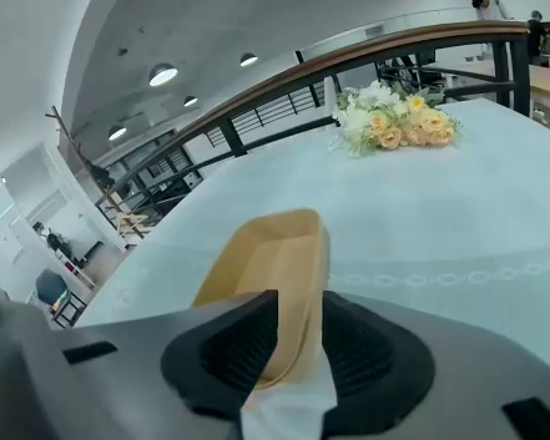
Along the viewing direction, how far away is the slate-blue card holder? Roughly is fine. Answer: I don't see any slate-blue card holder in this image.
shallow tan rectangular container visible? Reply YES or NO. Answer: YES
